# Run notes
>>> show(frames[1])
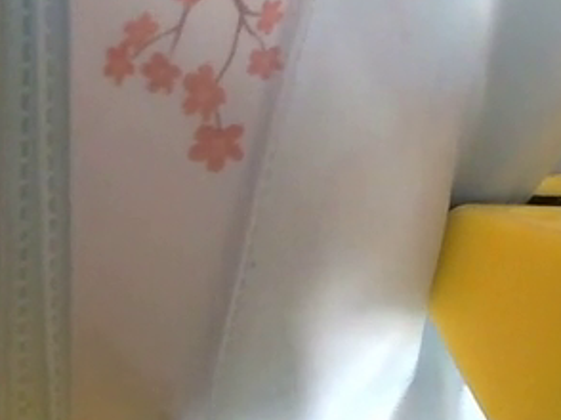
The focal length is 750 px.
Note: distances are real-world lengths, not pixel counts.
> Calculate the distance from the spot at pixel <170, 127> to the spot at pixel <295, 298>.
roughly 1.2 inches
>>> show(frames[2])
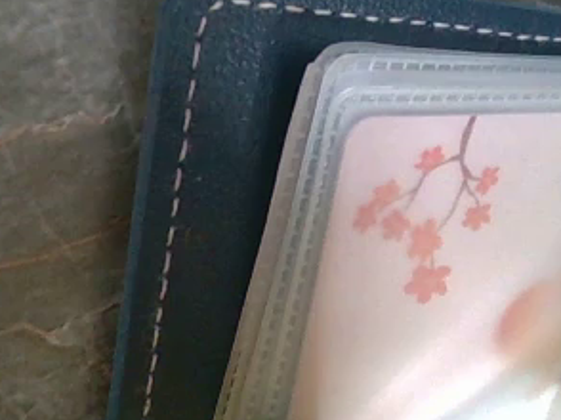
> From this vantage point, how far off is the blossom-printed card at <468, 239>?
roughly 3.5 inches
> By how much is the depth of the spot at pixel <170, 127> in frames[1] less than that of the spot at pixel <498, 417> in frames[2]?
1.2 inches
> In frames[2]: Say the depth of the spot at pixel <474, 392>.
roughly 4.0 inches
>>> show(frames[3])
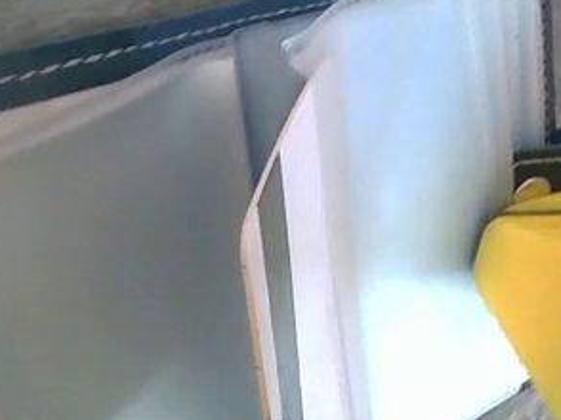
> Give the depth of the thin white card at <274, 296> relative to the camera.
roughly 4.9 inches
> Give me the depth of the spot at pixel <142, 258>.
roughly 4.5 inches
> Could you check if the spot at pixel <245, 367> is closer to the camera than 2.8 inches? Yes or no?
no
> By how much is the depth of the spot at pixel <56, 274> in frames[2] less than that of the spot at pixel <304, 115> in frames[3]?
1.9 inches
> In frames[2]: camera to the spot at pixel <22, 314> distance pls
roughly 2.9 inches
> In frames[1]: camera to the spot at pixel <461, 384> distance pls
roughly 4.9 inches
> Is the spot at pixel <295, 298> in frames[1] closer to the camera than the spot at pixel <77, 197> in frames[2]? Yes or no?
no
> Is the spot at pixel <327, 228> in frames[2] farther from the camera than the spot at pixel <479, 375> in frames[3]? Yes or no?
no
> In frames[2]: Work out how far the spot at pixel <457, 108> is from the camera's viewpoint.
roughly 3.2 inches
